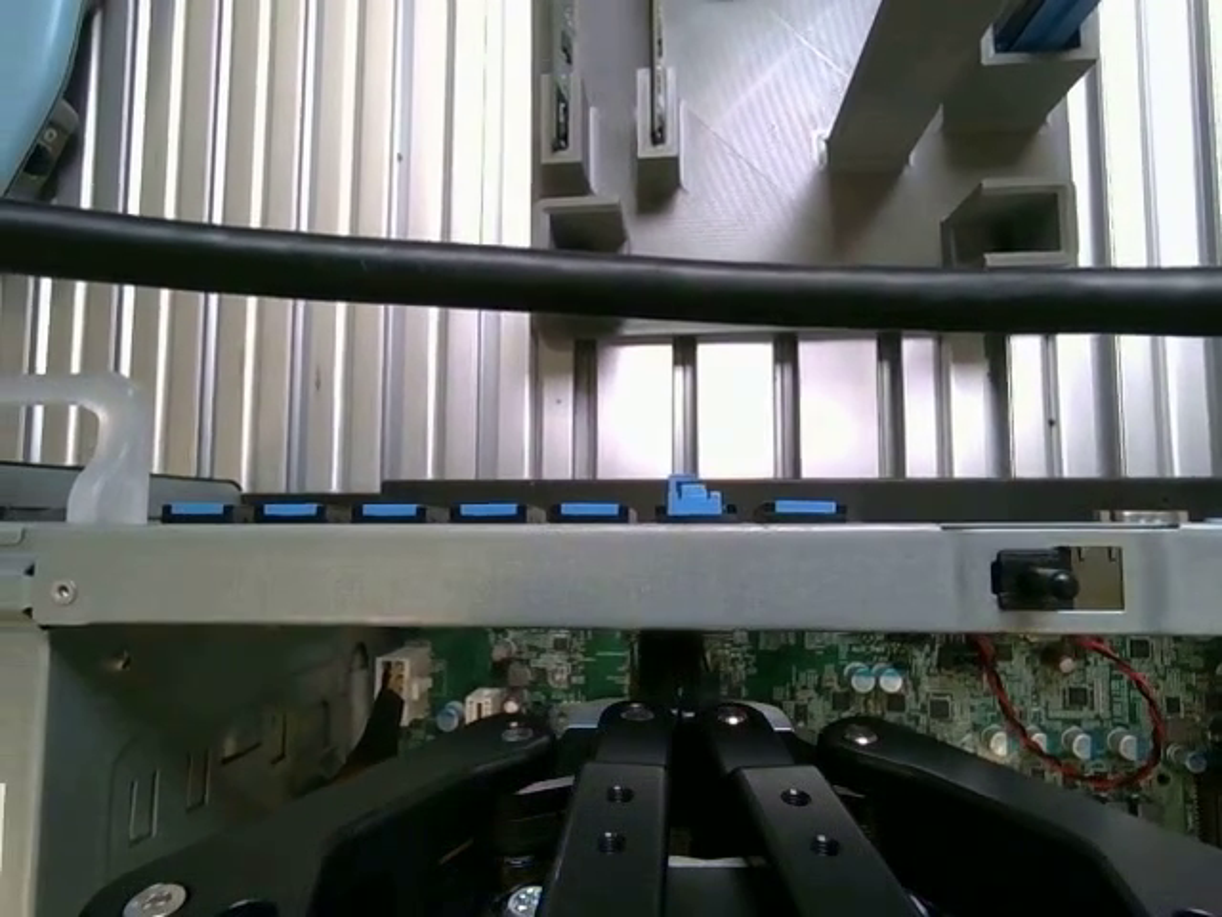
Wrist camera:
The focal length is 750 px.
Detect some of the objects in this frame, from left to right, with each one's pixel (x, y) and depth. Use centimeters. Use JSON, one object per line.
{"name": "white plastic hook", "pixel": [113, 486], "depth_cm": 15.8}
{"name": "blue plastic clip", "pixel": [174, 512], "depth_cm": 14.7}
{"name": "blue plastic clip", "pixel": [369, 511], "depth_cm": 14.7}
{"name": "blue plastic clip", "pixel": [564, 512], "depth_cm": 14.3}
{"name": "light blue plastic object", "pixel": [686, 495], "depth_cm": 15.5}
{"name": "light blue plastic object", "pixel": [781, 507], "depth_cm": 14.1}
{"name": "gray plastic tool holder", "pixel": [844, 132], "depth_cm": 26.8}
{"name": "green circuit board", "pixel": [932, 684], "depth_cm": 25.9}
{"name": "red wire", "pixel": [984, 646], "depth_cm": 25.7}

